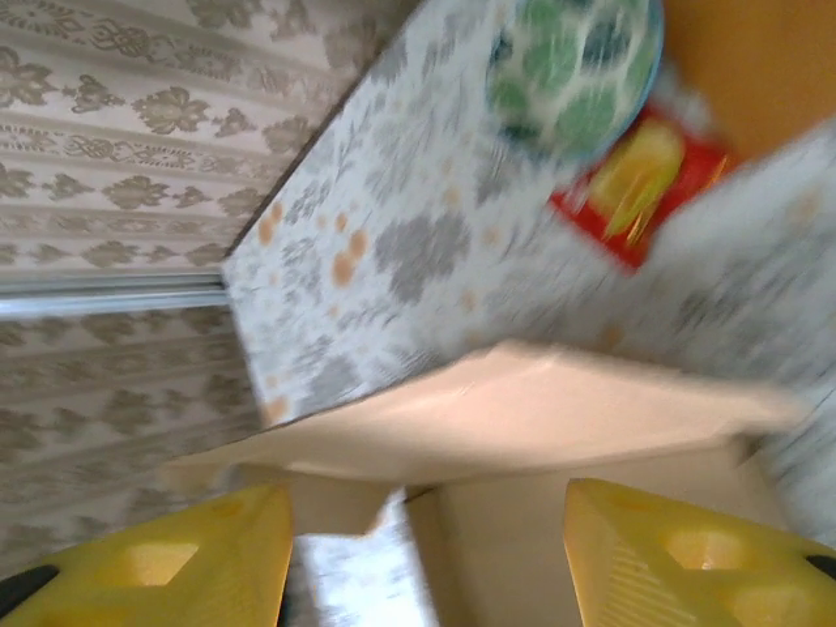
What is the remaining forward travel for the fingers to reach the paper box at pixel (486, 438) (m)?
Approx. 0.170 m
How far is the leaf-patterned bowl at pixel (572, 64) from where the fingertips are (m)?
Approx. 0.365 m
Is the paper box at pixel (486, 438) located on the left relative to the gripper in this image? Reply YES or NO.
NO
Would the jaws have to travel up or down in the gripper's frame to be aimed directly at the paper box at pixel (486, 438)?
Down
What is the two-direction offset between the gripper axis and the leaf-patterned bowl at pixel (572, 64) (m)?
0.111 m right, then 0.080 m up
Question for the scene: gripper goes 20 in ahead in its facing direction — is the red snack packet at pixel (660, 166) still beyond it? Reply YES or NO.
NO
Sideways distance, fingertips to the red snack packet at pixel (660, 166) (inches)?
6.0 in right
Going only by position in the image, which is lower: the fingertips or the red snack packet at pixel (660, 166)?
The fingertips
